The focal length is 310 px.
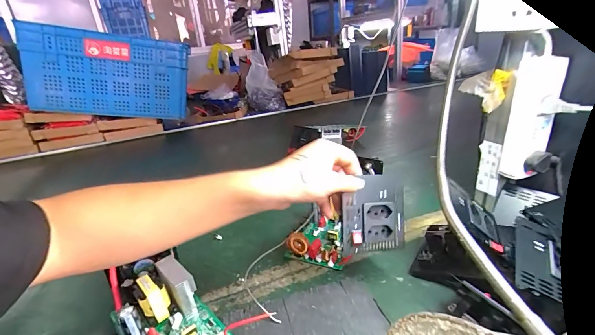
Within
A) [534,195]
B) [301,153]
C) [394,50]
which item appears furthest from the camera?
[394,50]

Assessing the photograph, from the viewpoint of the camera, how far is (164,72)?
1282mm

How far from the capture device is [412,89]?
1.71 meters

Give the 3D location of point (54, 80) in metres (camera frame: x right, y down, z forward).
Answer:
(-0.931, -0.334, 1.172)

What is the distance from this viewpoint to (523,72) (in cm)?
40.4

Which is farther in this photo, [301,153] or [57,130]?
[57,130]

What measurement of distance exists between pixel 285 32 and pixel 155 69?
0.98 metres

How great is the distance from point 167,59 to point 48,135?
1.853 feet

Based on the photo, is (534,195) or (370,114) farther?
(370,114)

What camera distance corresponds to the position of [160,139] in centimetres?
143.7

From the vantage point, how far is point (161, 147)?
4.746 feet

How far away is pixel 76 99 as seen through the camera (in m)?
1.22

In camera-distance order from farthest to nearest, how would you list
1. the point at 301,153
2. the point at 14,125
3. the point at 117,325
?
the point at 14,125 > the point at 117,325 > the point at 301,153

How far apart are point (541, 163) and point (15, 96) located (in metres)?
2.22

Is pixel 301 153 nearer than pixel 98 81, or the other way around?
pixel 301 153

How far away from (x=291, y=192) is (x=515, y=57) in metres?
0.37

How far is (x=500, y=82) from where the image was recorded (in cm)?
43.9

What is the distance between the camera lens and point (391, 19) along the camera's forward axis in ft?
6.16

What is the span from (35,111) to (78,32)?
0.36 meters

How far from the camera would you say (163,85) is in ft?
4.28

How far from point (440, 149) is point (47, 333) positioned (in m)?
0.59

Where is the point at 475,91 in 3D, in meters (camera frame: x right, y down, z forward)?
(0.254, -0.108, 0.437)

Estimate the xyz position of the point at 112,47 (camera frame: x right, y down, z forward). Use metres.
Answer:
(-0.718, -0.467, 1.193)
